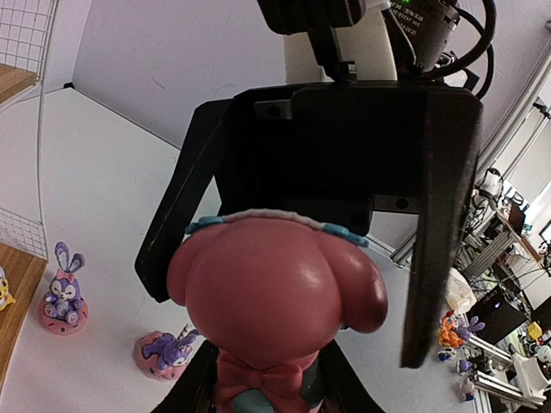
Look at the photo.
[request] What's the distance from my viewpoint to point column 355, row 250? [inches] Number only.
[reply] 2.6
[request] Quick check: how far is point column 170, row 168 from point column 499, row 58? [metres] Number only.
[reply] 0.778
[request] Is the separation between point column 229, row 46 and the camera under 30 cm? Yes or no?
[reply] no
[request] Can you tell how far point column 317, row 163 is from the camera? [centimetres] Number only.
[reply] 12.7
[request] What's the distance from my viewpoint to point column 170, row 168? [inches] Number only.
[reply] 23.6
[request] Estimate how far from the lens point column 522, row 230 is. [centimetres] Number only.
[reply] 201.8
